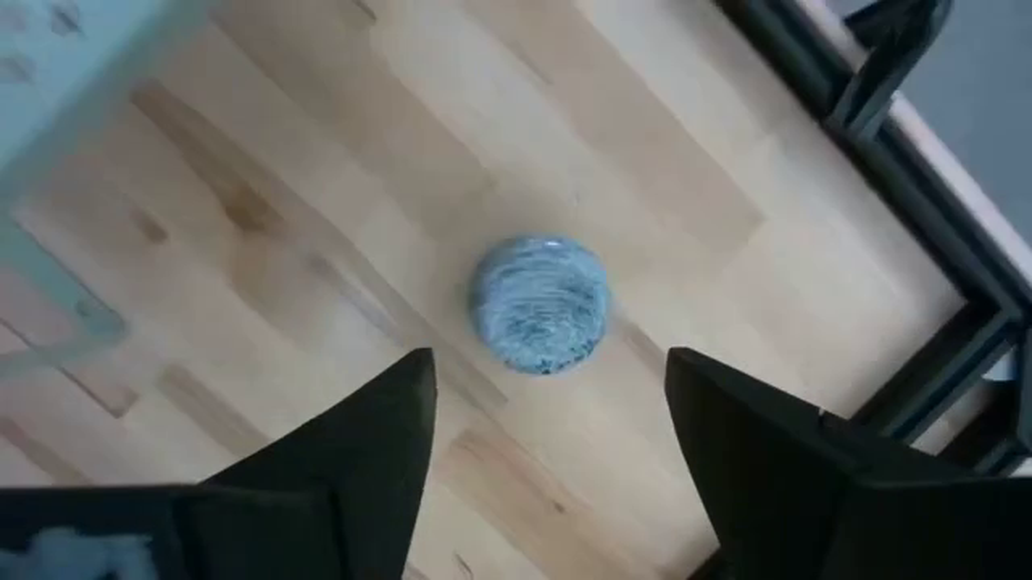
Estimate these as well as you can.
Q: need width of the squat blue-grey holder
I need it in cm. Round it.
A: Somewhere near 7 cm.
Q: Let me know the depth of the squat blue-grey holder. I need it in cm. Round it.
A: It's about 24 cm away.
